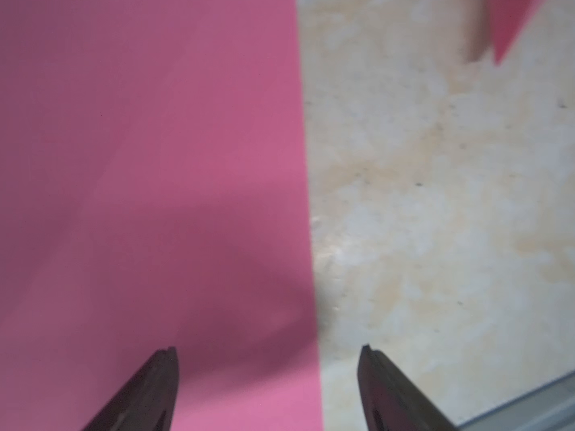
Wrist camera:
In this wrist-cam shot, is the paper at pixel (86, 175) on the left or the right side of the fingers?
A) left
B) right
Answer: A) left
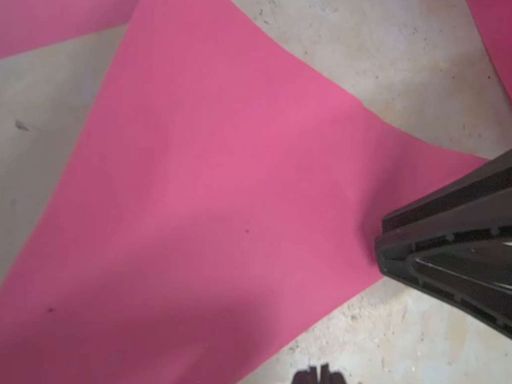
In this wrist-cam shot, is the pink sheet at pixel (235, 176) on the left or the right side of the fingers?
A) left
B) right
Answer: A) left
